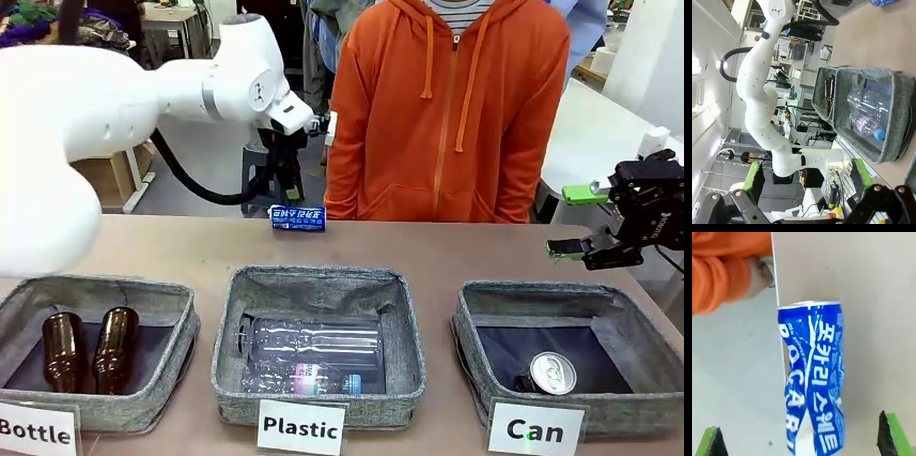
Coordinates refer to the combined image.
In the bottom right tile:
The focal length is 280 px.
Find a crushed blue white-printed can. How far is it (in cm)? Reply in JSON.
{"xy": [812, 390], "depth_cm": 21.2}
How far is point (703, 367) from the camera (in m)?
1.300
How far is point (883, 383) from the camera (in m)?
0.242
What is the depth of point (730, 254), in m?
0.367
